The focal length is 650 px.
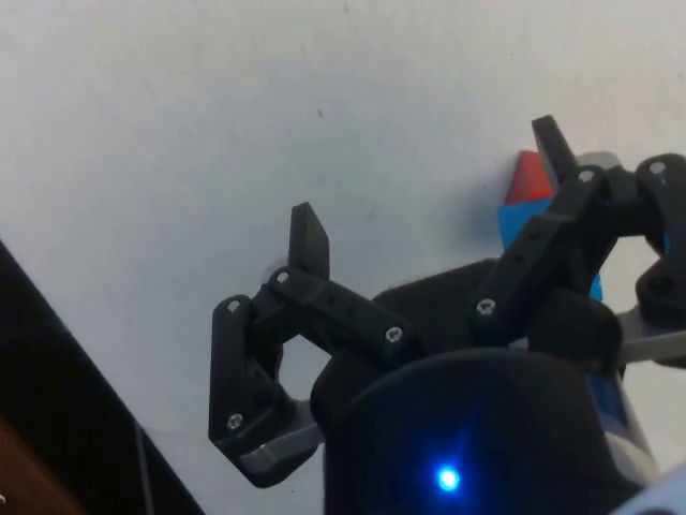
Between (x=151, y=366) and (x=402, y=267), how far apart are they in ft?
0.87

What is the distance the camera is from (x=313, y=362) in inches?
23.11

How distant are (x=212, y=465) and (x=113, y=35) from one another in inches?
18.07

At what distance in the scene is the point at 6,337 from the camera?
0.69 m

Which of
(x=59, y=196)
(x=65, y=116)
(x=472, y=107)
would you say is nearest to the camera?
(x=472, y=107)

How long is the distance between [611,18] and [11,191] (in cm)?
43.5

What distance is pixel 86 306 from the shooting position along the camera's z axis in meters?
0.57

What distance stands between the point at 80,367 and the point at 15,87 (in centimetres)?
34.9

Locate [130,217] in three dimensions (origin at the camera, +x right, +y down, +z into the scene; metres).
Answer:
(-0.166, -0.040, 0.505)

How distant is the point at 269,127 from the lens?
44.4cm

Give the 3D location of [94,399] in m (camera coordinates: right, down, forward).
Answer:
(-0.280, 0.146, 0.736)

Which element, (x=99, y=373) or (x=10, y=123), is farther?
(x=99, y=373)

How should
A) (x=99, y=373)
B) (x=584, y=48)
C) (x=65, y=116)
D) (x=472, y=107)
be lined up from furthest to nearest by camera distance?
(x=99, y=373)
(x=65, y=116)
(x=472, y=107)
(x=584, y=48)

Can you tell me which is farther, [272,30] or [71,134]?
[71,134]

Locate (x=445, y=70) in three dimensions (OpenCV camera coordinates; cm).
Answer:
(6.2, -12.3, 40.7)

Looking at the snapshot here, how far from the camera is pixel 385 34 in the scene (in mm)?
397

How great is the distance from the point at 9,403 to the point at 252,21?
58.0 cm

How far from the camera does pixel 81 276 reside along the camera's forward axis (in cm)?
55.0

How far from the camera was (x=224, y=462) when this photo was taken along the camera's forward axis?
0.70m

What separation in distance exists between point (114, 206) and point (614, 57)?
0.36 meters

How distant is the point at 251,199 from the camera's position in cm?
48.2

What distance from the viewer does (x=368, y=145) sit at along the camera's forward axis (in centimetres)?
44.5
